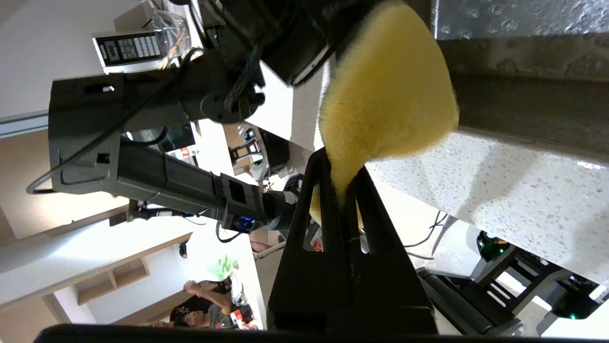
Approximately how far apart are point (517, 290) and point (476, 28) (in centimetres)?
77.0

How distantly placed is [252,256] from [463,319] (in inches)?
44.53

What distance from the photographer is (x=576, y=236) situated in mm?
244

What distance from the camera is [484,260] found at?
104.6 centimetres

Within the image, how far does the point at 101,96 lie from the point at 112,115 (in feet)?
0.075

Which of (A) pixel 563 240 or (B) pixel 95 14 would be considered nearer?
(A) pixel 563 240

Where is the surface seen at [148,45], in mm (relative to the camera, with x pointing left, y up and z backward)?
(594, 489, -1141)

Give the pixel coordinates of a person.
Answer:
(200, 305)

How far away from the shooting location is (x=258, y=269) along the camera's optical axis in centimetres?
152.2

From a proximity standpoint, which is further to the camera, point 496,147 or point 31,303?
point 31,303

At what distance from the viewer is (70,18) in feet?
4.372

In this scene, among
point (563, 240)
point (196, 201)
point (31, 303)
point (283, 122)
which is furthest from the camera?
point (31, 303)

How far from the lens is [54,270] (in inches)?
113.04

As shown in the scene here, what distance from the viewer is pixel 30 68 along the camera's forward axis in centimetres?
132.0

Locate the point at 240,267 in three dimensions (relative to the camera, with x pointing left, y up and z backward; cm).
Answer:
(35.9, -50.7, -167.0)

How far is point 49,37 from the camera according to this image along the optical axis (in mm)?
1316

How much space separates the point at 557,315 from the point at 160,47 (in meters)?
1.617

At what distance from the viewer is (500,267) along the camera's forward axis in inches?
34.93
